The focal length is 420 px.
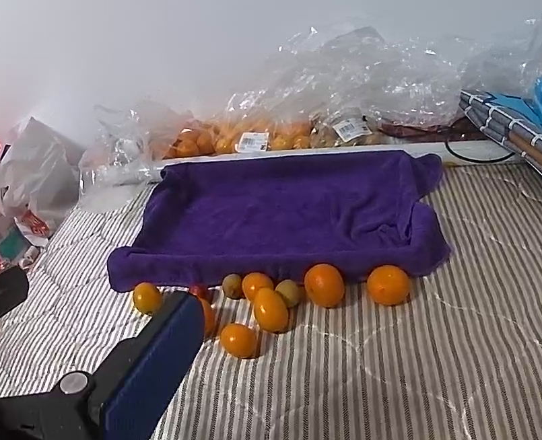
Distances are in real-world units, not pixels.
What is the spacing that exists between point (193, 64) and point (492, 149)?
530mm

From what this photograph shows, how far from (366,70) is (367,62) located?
0.047 feet

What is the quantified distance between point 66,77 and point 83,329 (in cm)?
56.2

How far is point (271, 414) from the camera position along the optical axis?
0.315 m

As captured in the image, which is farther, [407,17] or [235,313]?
[407,17]

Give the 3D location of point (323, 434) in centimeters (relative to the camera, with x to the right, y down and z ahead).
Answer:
(3.1, 16.7, 29.1)

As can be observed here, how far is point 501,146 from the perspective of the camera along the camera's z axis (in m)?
0.511

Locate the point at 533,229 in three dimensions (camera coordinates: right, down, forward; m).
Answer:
(0.298, 0.017, 0.407)

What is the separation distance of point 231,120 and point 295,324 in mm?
432

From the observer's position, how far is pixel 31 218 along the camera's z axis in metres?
0.770

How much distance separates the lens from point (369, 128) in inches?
24.56

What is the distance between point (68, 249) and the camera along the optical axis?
0.575 metres

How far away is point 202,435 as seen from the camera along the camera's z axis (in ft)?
1.016

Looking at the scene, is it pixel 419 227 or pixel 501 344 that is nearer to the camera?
pixel 501 344

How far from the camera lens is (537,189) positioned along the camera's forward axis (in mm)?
463

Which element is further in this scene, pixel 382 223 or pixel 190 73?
pixel 190 73

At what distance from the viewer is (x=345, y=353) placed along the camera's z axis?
1.144 feet

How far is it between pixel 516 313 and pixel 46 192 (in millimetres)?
806

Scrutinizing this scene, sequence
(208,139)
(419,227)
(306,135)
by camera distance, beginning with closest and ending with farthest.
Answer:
(419,227) → (306,135) → (208,139)

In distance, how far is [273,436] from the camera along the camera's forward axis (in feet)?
0.981

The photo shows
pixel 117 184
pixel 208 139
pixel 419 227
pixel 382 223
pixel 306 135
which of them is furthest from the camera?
pixel 208 139

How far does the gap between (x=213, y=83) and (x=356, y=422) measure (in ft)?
2.017

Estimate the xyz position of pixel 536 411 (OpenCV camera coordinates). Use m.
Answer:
(0.192, 0.158, 0.248)
